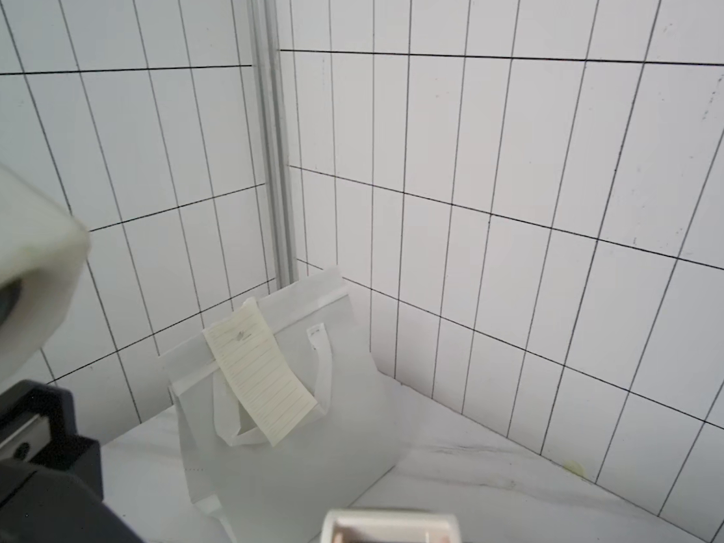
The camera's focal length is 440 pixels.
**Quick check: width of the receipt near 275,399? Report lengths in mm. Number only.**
64

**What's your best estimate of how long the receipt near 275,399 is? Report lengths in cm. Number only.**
12.5

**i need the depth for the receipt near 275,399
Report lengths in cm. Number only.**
45.9

